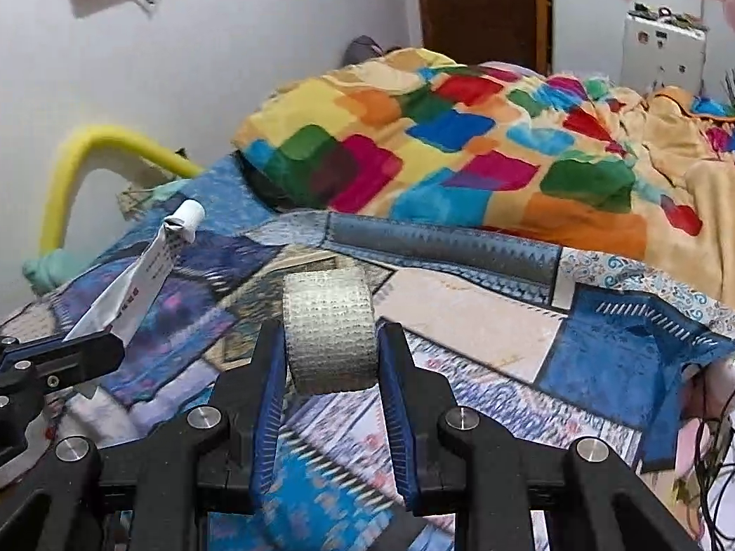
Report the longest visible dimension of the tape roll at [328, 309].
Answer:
3.6cm.
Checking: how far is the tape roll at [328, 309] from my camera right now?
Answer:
11.6cm.
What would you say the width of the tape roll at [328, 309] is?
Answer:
2.4cm.
